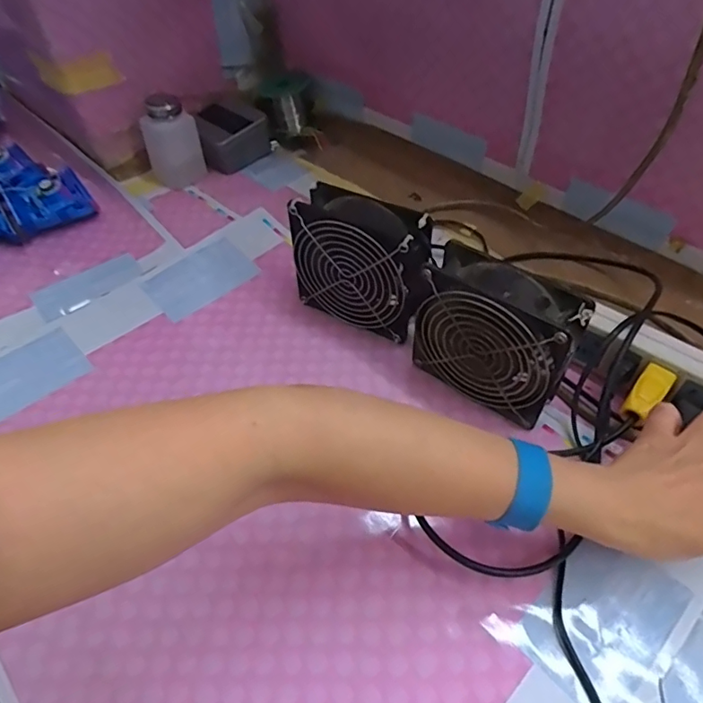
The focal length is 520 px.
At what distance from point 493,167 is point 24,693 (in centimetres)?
63.0

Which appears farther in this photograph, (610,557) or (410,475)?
(610,557)

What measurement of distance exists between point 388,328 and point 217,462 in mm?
273

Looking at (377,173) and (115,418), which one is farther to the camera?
(377,173)

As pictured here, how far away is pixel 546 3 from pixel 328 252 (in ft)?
0.929

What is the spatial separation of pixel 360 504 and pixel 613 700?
7.59 inches

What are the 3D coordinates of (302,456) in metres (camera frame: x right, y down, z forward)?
(-0.024, 0.051, 0.249)

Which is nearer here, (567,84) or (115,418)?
(115,418)

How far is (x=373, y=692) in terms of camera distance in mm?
311

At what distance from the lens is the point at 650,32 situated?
415mm

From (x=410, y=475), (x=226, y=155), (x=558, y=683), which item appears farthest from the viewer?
(x=226, y=155)

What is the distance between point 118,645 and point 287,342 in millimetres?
271

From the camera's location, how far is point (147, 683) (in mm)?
315

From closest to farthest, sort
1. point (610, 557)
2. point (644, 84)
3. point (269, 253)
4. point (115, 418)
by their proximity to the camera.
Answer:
point (115, 418)
point (610, 557)
point (644, 84)
point (269, 253)

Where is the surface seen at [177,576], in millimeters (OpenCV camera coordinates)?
(-121, 156, 359)

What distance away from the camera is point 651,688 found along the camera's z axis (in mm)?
308

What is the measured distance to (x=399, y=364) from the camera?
47.9 centimetres

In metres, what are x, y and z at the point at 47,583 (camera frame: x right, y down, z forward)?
(-0.111, 0.085, 0.190)

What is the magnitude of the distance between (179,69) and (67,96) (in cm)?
35.4

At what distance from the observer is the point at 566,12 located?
0.441 meters

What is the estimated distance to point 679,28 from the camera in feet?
1.323

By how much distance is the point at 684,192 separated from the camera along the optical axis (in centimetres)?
47.2

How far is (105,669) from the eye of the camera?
0.322 meters
